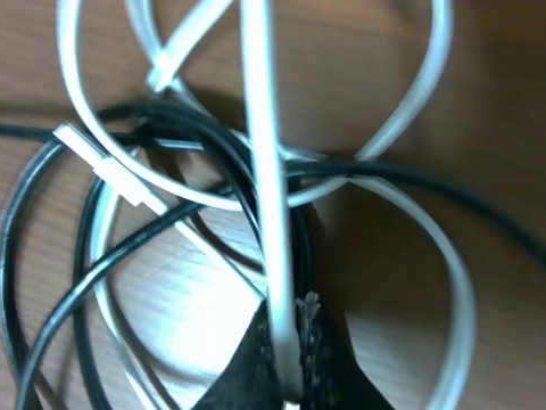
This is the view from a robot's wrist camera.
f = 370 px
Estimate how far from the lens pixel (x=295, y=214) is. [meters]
Depth: 0.104 m.
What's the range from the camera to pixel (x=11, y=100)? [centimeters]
Pixel (x=11, y=100) sits about 12.6 cm away.
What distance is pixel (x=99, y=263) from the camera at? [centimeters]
Roughly 11.6 cm.
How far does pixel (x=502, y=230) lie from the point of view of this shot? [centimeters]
It's roughly 9.6 cm from the lens.
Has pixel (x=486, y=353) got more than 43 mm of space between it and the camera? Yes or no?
Yes.
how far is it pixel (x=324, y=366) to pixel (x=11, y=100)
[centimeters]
Estimated: 13.1 cm.
